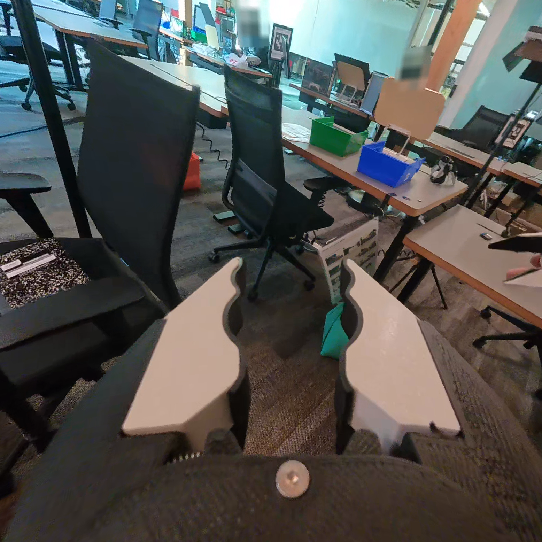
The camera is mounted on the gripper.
Prompt: Is the spot at <492, 373> nearer to the camera than the spot at <104, 108>, or the other way round?
Response: The spot at <104, 108>.

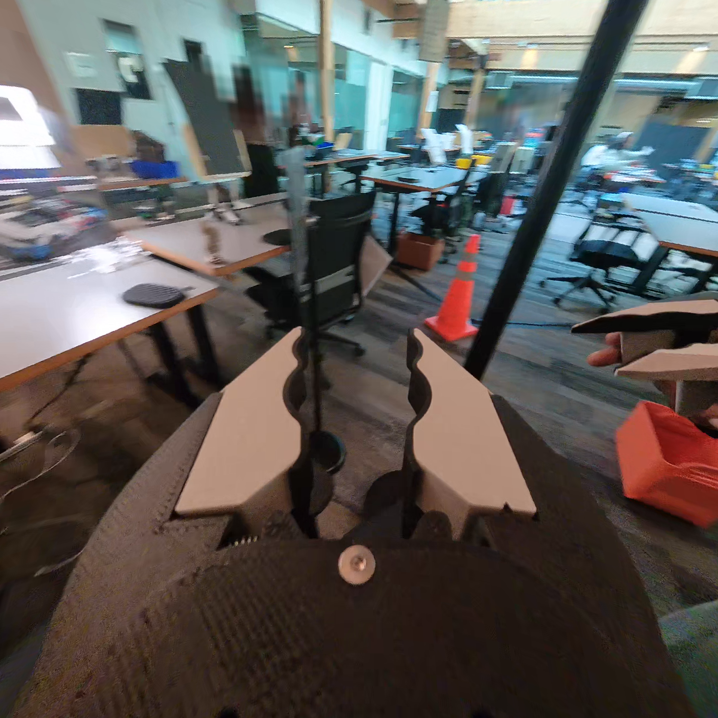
Prompt: Is the spot at <476, 230> nearer to the camera than the spot at <101, 379>, or the other way round?
Response: The spot at <101, 379>.

